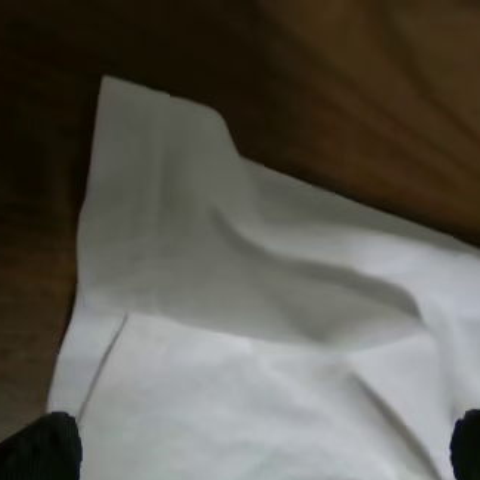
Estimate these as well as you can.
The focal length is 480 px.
Only counting the approach direction, the white fabric near column 328, row 327 is forward of the fingertip plane by 8.5 cm.
Relative to the jaws, the side-to-side position of the white fabric near column 328, row 327 is 2.4 cm right.
